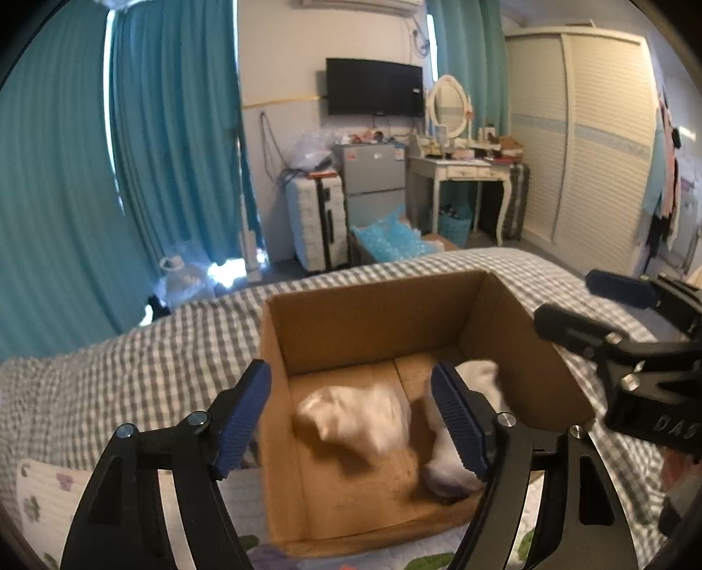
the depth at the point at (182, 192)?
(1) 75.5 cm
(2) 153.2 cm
2
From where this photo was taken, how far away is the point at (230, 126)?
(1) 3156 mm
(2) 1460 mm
2
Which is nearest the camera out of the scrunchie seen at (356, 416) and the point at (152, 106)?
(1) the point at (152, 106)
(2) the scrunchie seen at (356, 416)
2
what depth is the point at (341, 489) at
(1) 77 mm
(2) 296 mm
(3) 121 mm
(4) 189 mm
4
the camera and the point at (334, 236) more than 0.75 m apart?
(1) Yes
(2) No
1
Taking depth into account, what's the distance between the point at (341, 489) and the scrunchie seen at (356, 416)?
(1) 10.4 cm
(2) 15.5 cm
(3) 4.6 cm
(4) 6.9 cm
4
